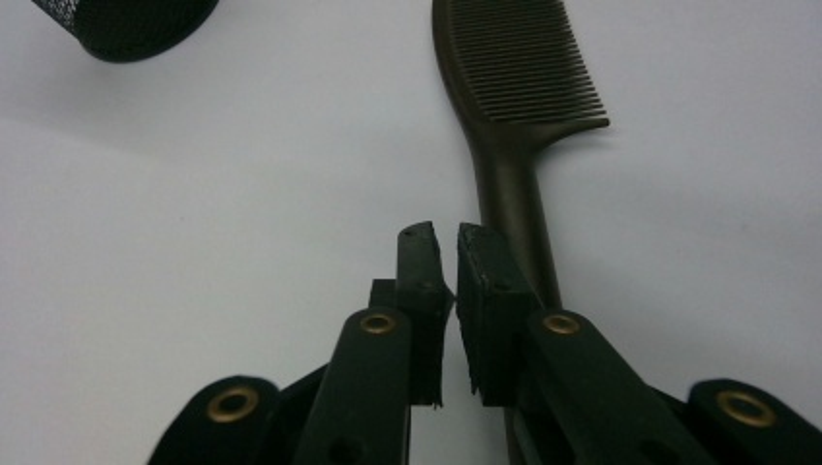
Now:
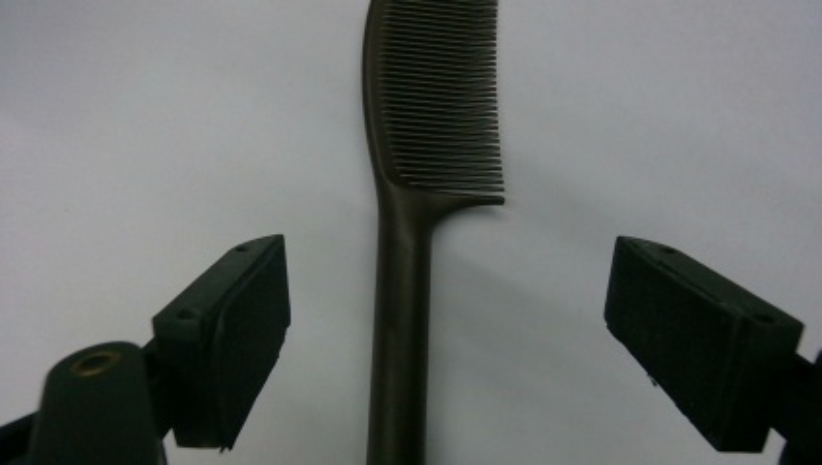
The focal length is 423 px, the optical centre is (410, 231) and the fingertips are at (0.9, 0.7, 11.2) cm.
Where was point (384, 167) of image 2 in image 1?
[471, 112]
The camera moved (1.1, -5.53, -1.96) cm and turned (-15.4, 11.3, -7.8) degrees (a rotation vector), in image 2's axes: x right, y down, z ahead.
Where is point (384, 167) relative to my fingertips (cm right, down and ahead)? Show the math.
Same point in image 1: (471, 112)
Lens distortion: small
Corrected for the turn = (471, 112) rotated by (15.4, -11.3, 7.8) degrees = (415, -16)
Parallax in y = -16 − 167 = -183 px
Pixels from centre = -16 − 231 = -247 px
Depth = (focal length × move down − pixels from centre × move ahead) ÷ parallax = (423 × (-5.53) − (-247) × (-1.96)) ÷ (-183) = (-2339.19 − 484.12) ÷ (-183) = -2823.31 ÷ (-183) = 15.4 cm
Right of the camera = (x − centre x) × depth ÷ focal length = (384 − 410) × 15.4 ÷ 423 = -0.9 cm
Down from the camera = (y − centre y) × depth ÷ focal length = (167 − 231) × 15.4 ÷ 423 = -2.3 cm
Offset = (right, down, depth) − fingertips = (-0.9, -2.3, 15.4) − (0.9, 0.7, 11.2) = (-1.8, -3.0, 4.2) cm
Would the fingertips close on that exact spot? no
